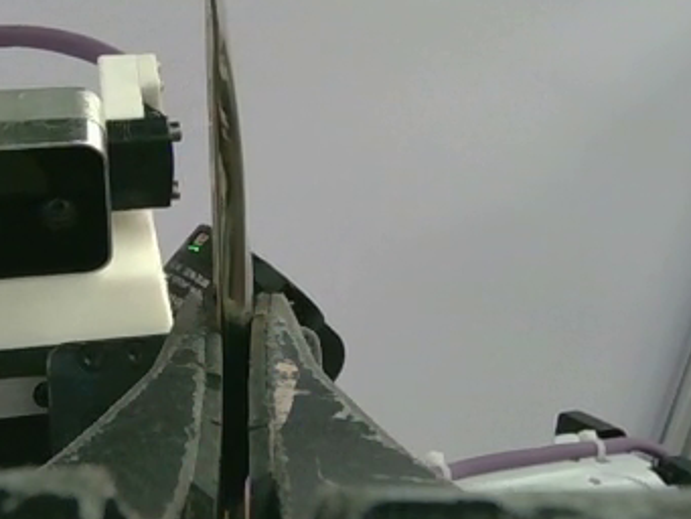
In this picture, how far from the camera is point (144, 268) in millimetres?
235 mm
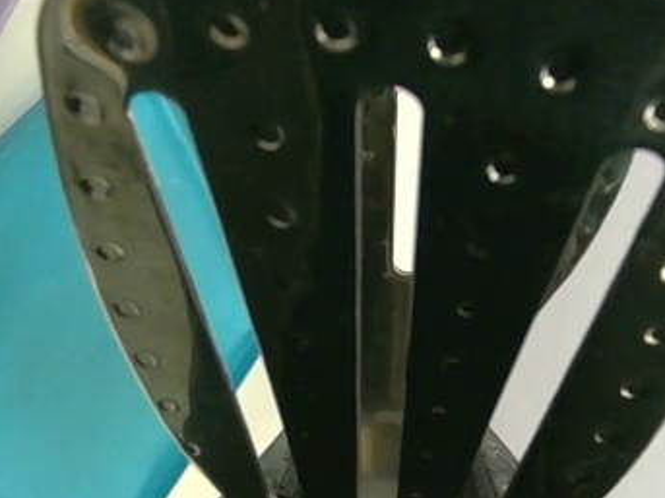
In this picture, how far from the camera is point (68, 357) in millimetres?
364 mm
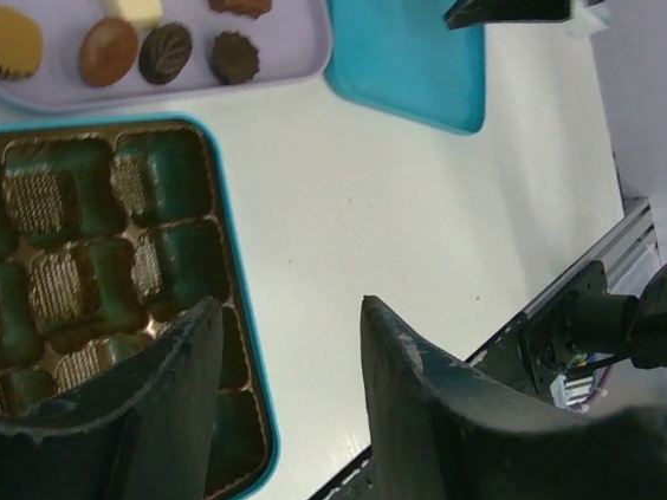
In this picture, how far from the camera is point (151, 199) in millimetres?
225 mm
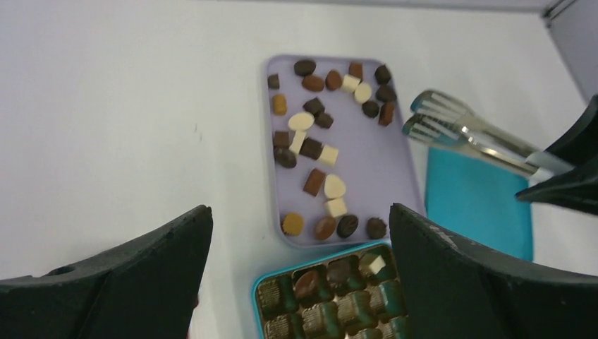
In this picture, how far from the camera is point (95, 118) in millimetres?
400 mm
